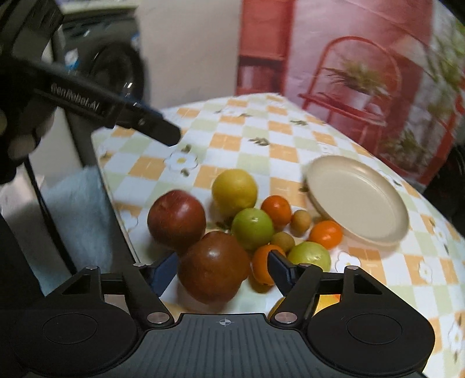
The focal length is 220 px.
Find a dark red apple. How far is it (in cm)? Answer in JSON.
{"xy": [176, 222], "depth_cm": 19.5}
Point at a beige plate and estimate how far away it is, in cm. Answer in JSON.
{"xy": [349, 193], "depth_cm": 31.4}
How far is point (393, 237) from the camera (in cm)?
24.1
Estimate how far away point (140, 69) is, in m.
1.014
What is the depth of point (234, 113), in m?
0.492
